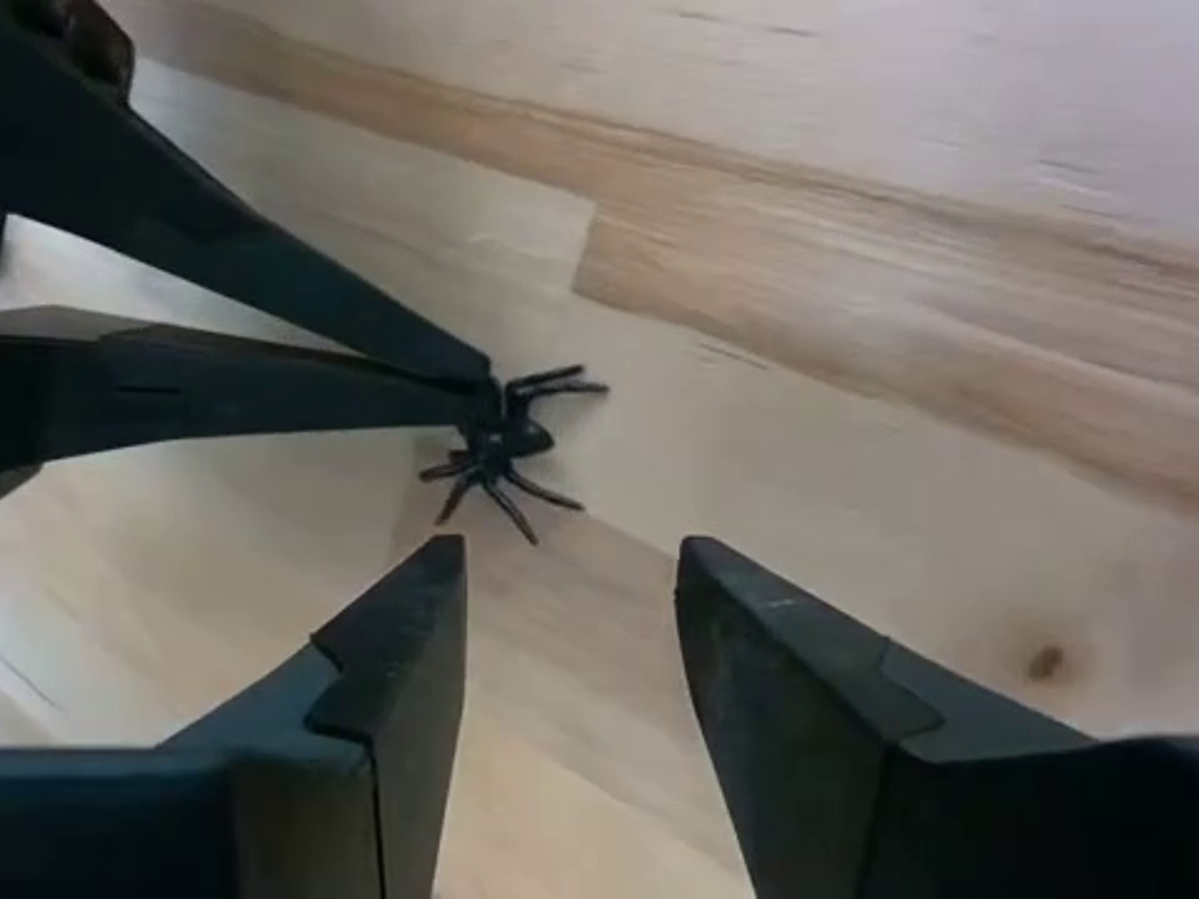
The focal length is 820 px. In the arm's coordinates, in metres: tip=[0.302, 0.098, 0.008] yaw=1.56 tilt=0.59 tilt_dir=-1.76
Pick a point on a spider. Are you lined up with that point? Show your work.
Spider: pixel (508, 445)
Where the gripper would land: (641, 548)
Gap right in the image ≈ -0.022 m
Gap up in the image ≈ 0.013 m
Image right, in the arm's axes = (cos(yaw), sin(yaw)) = (cos(1.56), sin(1.56)) = (0.011, 1.000)
Image up, in the arm's axes = (-sin(yaw), cos(yaw)) = (-1.000, 0.011)
Move = gap right × image right + gap up × image up = -0.022 × (0.011, 1.000) + 0.013 × (-1.000, 0.011) = (-0.013, -0.022) m
Target = tip + move = (0.302, 0.098) + (-0.013, -0.022) = (0.289, 0.076) m
Distance to move = √((-0.013)² + (-0.022)²) = 0.026 m
Lined up (within 0.02 m)? 0.026 ≥ 0.02, so no
